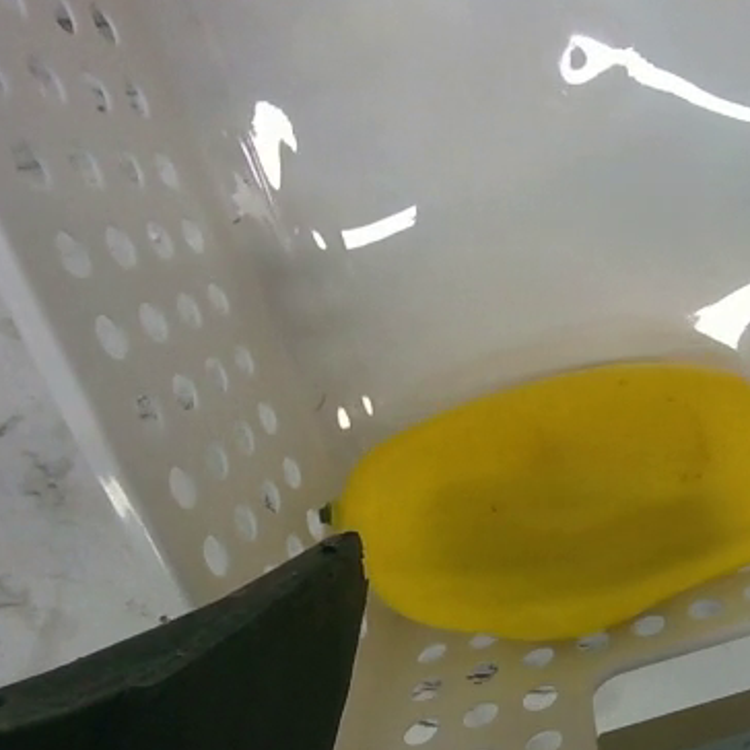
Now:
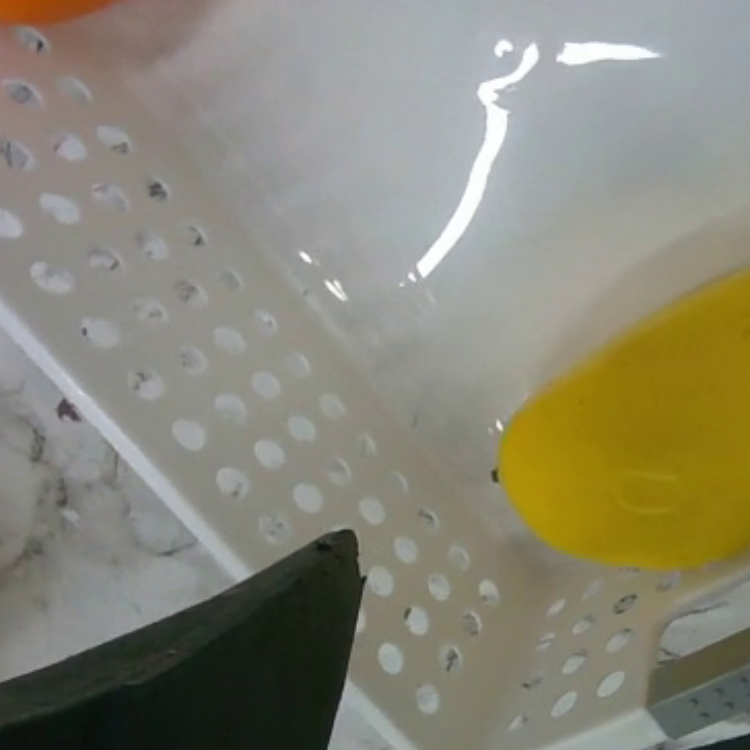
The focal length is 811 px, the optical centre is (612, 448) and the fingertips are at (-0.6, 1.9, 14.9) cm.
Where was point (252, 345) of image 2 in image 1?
[180, 257]
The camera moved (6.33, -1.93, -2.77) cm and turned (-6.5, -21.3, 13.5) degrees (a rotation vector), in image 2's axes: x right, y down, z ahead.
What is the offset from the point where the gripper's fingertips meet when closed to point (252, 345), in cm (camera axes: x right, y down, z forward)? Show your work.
Same point in image 1: (180, 257)
Lens distortion: small
Without the rotation = (180, 257) rotated by (6.5, 21.3, -13.5) degrees = (470, 250)
Disparity in x = 470 - 252 = 218 px
Pixels from centre = 470 - 612 = -142 px
Depth = (focal length * move right - pixels from centre * move ahead) / disparity = (811 * 6.33 - (-142) * (-2.77)) / 218 = (5133.63 - 393.34) / 218 = 4740.29 / 218 = 21.7 cm
Right of the camera = (x - centre x) * depth / focal length = (252 - 612) * 21.7 / 811 = -9.6 cm
Down from the camera = (y - centre y) * depth / focal length = (345 - 448) * 21.7 / 811 = -2.8 cm
From the fingertips = (right, down, depth) - fingertips = (-9.6, -2.8, 21.7) - (-0.6, 1.9, 14.9) = (-9.0, -4.7, 6.8) cm
Between the fingers? no
